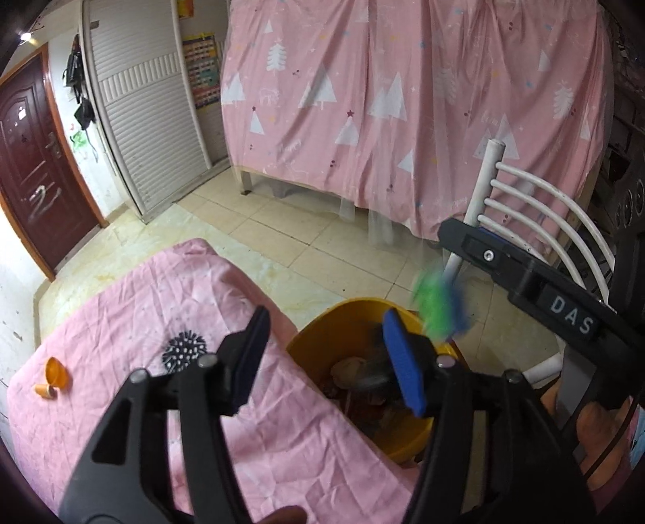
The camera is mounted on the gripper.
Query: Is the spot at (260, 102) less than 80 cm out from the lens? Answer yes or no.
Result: no
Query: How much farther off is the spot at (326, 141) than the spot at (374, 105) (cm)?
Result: 19.6
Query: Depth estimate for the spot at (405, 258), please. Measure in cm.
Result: 126.0
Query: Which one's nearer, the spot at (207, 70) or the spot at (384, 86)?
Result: spot at (384, 86)
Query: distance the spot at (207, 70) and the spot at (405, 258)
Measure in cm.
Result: 212.7
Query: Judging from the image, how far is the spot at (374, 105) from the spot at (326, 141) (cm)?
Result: 30.7
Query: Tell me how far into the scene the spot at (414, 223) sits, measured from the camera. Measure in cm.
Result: 107.5
